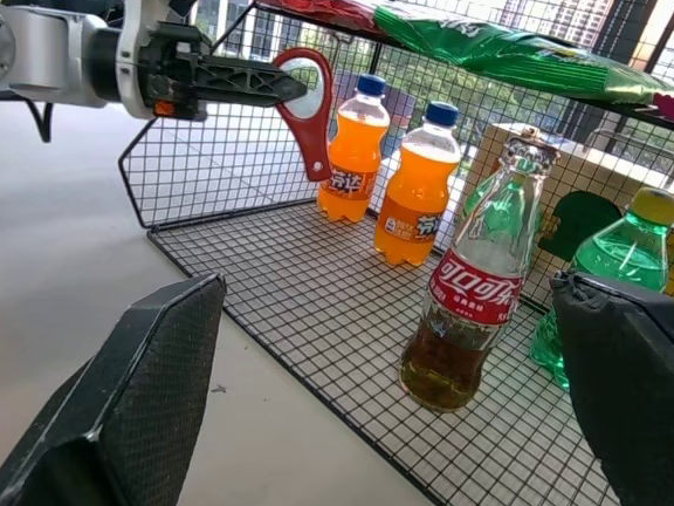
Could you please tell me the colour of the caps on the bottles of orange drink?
Dark blue
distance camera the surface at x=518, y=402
about 32.5 cm
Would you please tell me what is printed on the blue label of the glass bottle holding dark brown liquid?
The label on that glass bottle is actually red rather than blue, and it has white lettering on it.
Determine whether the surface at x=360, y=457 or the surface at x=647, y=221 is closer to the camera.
the surface at x=360, y=457
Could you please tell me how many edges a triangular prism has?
A triangular prism has nine edges.
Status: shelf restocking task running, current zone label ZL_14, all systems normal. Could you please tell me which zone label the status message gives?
The status message gives the zone label as ZL_14.
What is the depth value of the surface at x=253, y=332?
about 33.3 cm
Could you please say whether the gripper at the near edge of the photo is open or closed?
The gripper is open, with its two fingers spread wide apart.
